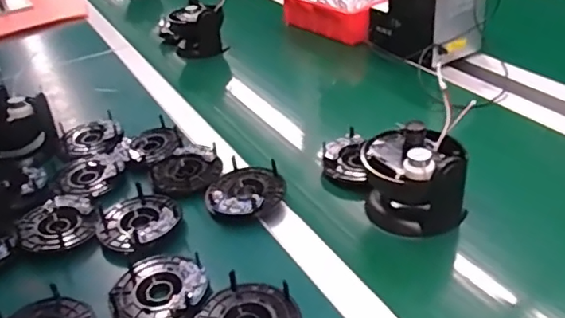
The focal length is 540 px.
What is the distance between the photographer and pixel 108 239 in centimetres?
64.0

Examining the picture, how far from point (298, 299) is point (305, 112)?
780mm

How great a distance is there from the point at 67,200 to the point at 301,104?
67.7 cm

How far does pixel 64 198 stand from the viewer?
707mm

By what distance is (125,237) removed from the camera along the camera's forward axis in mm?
638

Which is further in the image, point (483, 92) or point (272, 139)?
point (272, 139)

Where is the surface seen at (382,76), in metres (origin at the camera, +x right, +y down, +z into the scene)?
(0.216, -0.178, 1.187)

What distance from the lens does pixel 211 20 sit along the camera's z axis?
111.3 cm

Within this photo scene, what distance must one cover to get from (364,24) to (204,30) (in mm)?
332

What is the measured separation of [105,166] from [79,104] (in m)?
0.353

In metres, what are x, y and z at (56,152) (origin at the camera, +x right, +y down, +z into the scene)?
(-0.346, -0.010, 0.818)

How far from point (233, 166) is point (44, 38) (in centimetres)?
93.3

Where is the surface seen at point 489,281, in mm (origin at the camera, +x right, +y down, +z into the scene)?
(297, 176, 795)

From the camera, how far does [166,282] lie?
0.579 m

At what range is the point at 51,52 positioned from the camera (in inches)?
54.10

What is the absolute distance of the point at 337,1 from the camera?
1.104 m

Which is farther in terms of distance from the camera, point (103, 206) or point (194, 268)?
point (103, 206)

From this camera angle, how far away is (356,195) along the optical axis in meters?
0.757

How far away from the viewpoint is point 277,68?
4.034 feet

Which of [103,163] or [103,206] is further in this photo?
[103,163]

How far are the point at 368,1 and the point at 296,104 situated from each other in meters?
0.292

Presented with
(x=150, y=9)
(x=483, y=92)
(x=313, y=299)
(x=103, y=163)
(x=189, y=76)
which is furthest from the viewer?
(x=150, y=9)

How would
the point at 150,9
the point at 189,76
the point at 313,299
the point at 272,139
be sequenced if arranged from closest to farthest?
the point at 313,299 → the point at 189,76 → the point at 272,139 → the point at 150,9
